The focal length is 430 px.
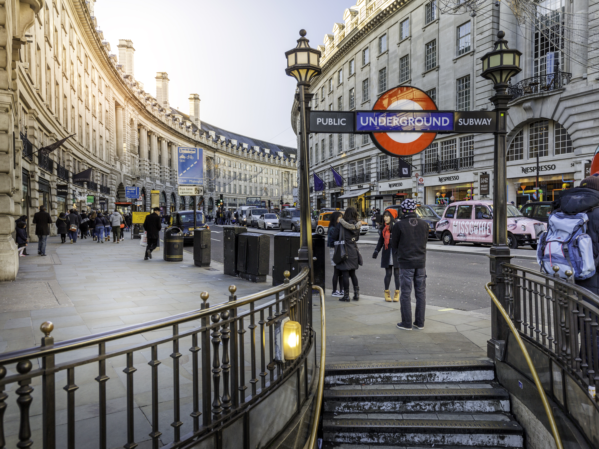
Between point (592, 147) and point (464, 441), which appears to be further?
point (592, 147)

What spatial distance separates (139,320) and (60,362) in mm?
2764

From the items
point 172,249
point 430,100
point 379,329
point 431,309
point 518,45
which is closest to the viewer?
point 430,100

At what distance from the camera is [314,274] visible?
852cm

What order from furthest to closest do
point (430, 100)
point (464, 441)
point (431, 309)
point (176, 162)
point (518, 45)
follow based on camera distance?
1. point (176, 162)
2. point (518, 45)
3. point (431, 309)
4. point (430, 100)
5. point (464, 441)

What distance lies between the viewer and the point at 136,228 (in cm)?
2990

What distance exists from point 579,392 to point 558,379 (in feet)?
1.22

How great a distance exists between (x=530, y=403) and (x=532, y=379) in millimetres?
220

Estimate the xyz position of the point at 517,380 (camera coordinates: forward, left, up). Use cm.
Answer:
(426, -216, -154)

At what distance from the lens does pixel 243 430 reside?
2.94 metres

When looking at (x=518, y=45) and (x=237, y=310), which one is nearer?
(x=237, y=310)

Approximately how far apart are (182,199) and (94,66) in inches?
1490

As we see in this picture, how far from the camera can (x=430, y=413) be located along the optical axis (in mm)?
4311

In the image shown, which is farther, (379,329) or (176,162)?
(176,162)

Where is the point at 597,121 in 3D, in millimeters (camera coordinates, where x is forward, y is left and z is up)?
(21774, -15164, 5257)

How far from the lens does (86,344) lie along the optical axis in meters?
1.98

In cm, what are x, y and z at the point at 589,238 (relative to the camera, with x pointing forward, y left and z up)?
(398, -270, -13)

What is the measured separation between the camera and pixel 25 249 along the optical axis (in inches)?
672

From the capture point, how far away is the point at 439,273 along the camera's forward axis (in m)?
11.7

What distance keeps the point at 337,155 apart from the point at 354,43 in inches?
463

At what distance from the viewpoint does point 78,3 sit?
3438cm

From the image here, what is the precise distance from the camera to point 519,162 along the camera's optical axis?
85.8 ft

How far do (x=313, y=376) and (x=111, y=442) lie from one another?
2.09 meters
